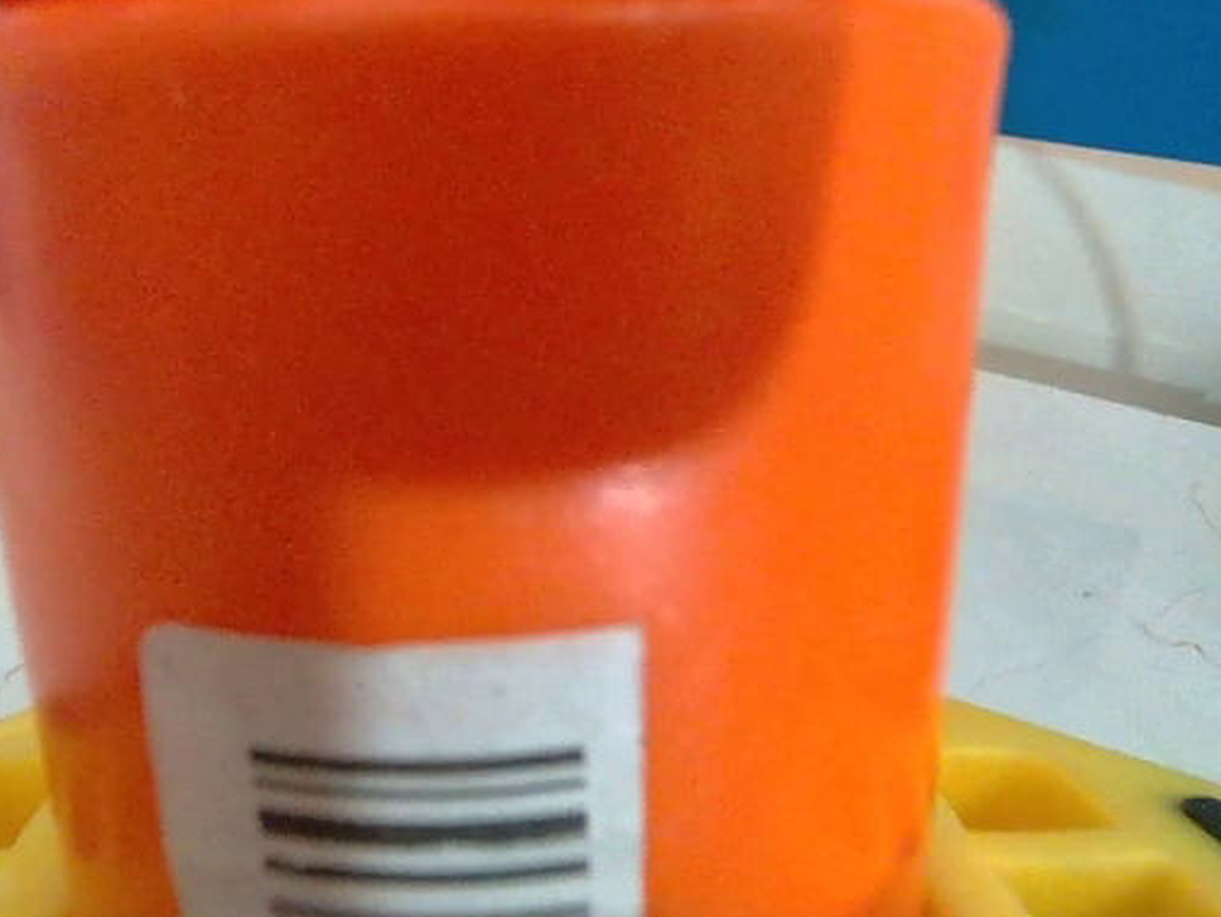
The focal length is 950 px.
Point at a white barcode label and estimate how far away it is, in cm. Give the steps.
Position in the image: (421, 787)
Endpoints: (158, 779), (640, 779)
Size in pixels = 640 - 158 = 482 px
Physical size: about 2.6 cm
Depth = focal length * physical size / size in pixels = 950 * 2.6 / 482 = 5.1 cm
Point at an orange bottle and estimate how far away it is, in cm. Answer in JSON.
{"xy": [464, 172], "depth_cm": 4.2}
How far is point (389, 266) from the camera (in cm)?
4.3
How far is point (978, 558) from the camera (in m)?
0.429
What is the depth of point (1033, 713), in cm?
35.4
